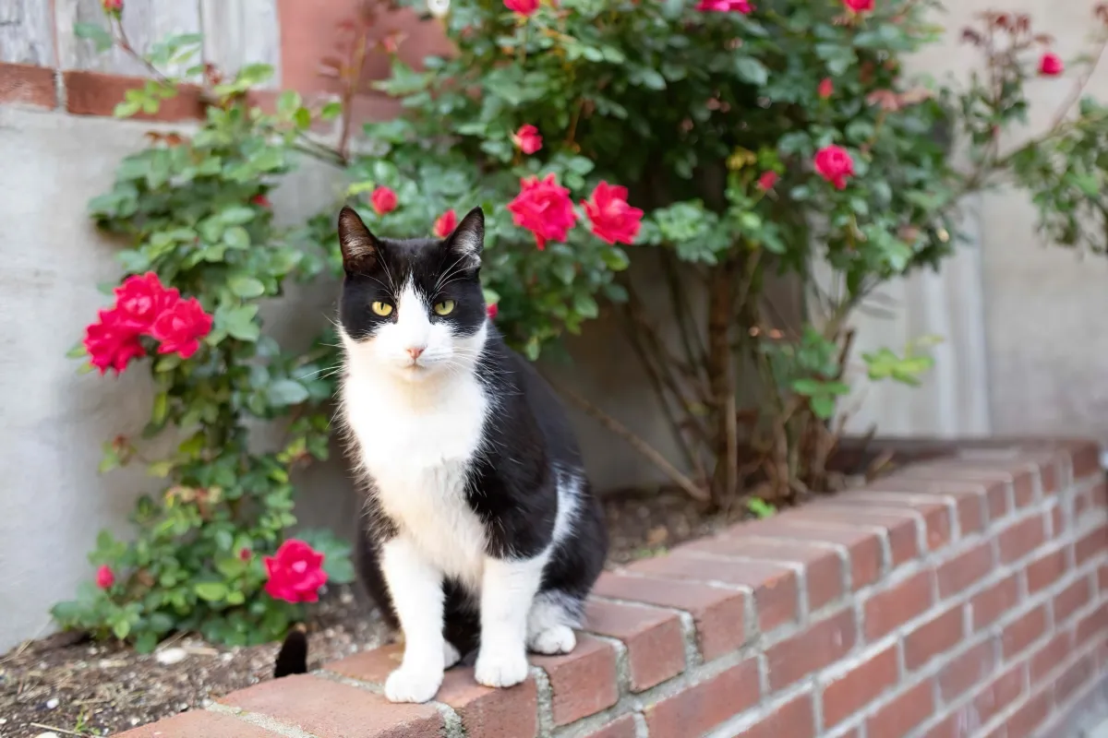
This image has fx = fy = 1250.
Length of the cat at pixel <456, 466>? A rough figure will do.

about 16 inches

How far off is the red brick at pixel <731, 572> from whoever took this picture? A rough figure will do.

about 50 inches

